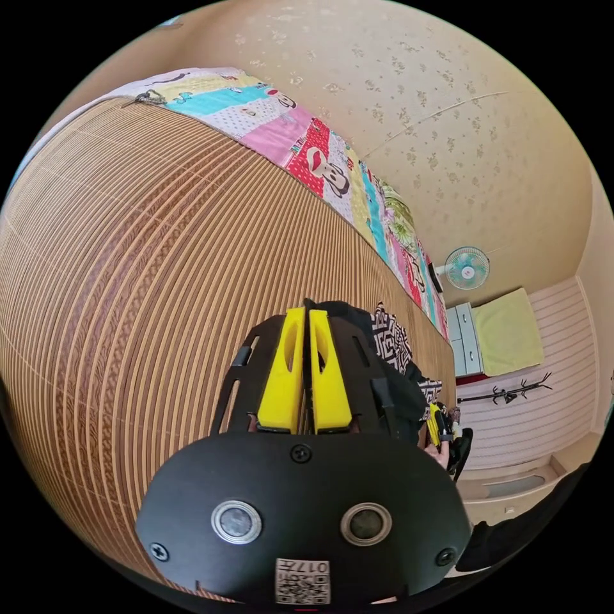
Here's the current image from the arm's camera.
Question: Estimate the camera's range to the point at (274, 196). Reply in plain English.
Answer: The distance between the lens and the point at (274, 196) is 250 mm.

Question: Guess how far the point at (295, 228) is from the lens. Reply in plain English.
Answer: The picture puts the point at (295, 228) at a depth of 266 mm.

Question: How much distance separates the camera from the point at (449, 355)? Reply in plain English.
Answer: The picture puts the point at (449, 355) at a depth of 1041 mm.

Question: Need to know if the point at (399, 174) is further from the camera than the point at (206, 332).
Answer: Yes

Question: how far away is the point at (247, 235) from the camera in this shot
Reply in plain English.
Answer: Along the camera's viewing axis, the point at (247, 235) is 201 mm out.

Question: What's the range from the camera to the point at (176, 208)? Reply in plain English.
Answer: By my estimate, the point at (176, 208) is 143 mm from the camera.

